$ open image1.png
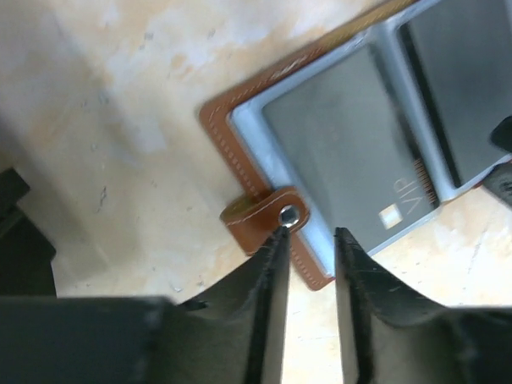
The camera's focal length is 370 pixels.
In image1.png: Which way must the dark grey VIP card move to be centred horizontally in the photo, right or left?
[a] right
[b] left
b
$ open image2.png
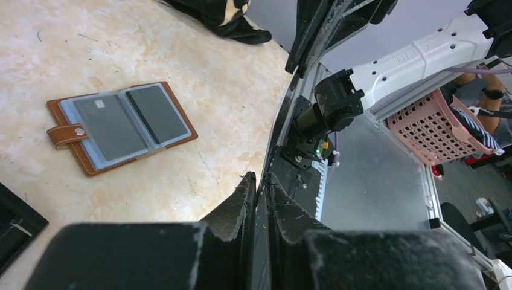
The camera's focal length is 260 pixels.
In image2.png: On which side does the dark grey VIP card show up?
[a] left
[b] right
a
